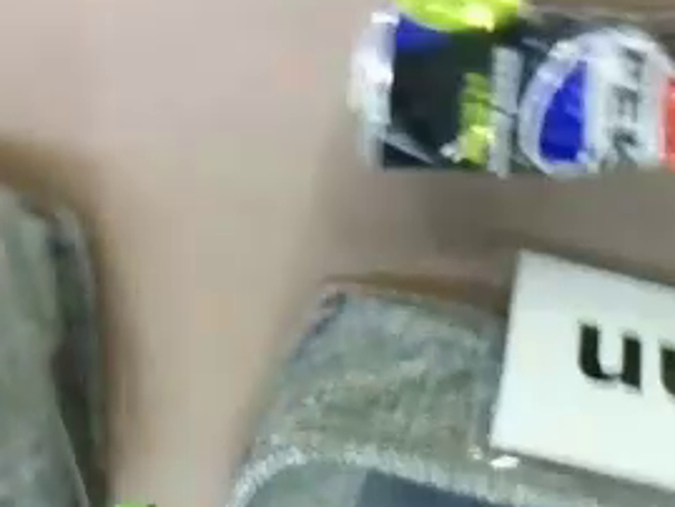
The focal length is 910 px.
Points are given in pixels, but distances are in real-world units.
How far is the point at x=222, y=362 away from the point at x=146, y=56? Tell me briefly.
I'd say 4.4 inches.
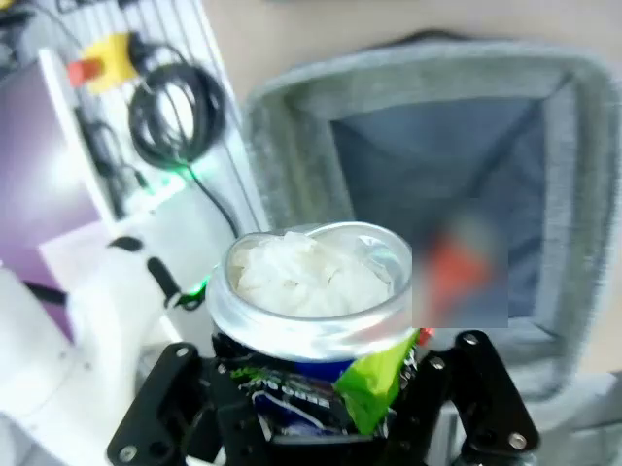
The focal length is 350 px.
How far is the dark blue can at x=311, y=291 away from the point at x=284, y=22? Tell me briefly.
I'd say 8.6 inches.
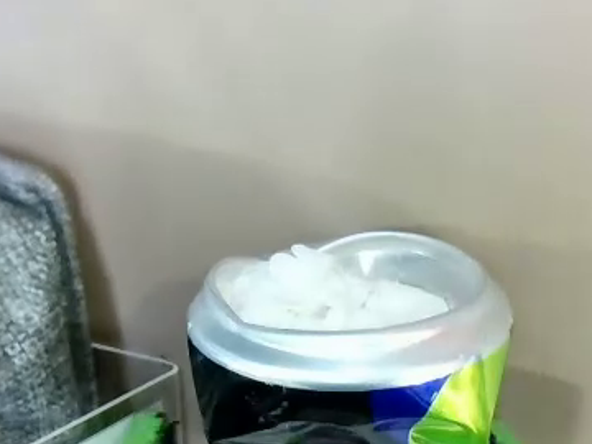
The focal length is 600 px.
How far is the dark crushed can at x=346, y=408 away from the point at x=22, y=28? Tell me briefly.
I'd say 5.1 inches.
